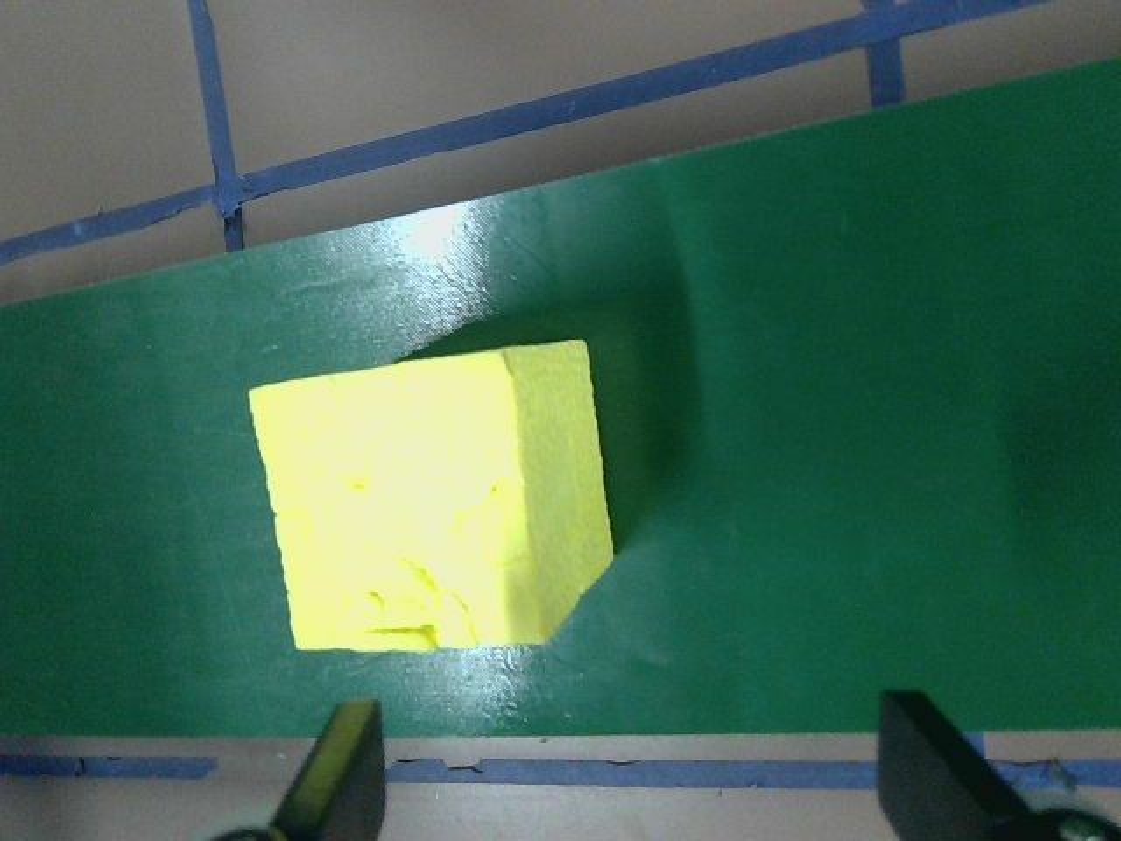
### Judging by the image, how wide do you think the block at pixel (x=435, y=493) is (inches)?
3.1 inches.

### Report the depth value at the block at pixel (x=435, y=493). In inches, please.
6.4 inches.

